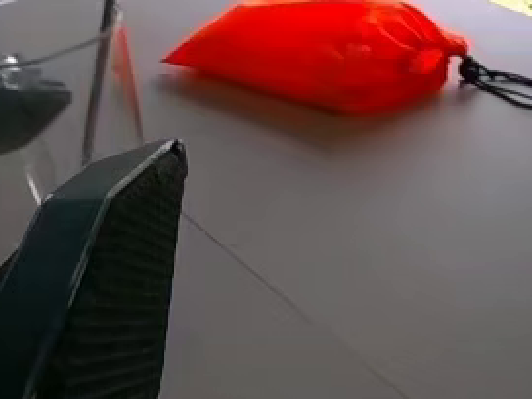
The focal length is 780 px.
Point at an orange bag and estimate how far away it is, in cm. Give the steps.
Location: (341, 55)
Edges: (186, 39), (449, 64)
Size in the image = sqrt((449 - 186)**2 + (64 - 39)**2) = 264 px
Physical size ~ 18.7 cm
Distance from the camera = focal length * physical size / size in the image = 780 * 18.7 / 264 = 55.2 cm
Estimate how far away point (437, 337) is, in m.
0.368
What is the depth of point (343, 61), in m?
0.511
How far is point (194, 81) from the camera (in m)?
0.555
